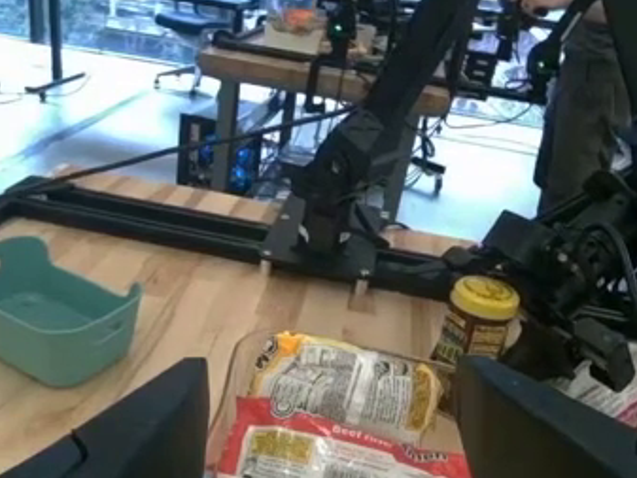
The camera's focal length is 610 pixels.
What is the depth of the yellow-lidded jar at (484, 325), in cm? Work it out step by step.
True span ~ 4.8 cm
Edge pixels: (449, 315), (509, 333)
Span in the image = sqrt((509 - 449)**2 + (333 - 315)**2) = 63 px
Depth = focal length * true span / span in the image = 610 * 4.8 / 63 = 46.5 cm
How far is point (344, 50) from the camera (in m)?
1.905
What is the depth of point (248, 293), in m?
0.636
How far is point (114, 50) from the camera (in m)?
4.632
